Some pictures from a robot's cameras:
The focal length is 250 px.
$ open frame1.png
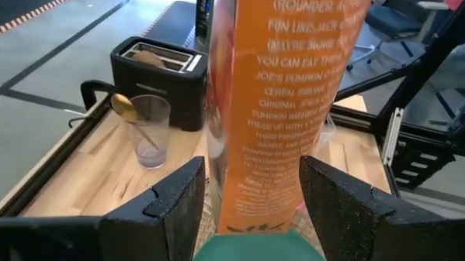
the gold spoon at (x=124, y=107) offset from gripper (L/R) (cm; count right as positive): -17.9
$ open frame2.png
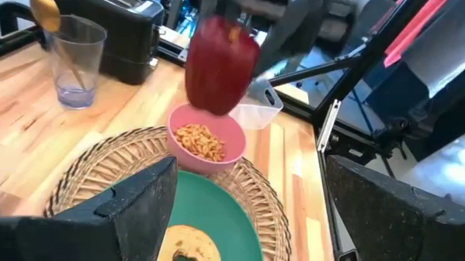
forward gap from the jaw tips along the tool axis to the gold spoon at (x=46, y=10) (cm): 26.2
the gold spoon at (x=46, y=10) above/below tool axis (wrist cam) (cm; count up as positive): +8.5
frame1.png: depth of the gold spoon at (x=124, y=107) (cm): 40.0
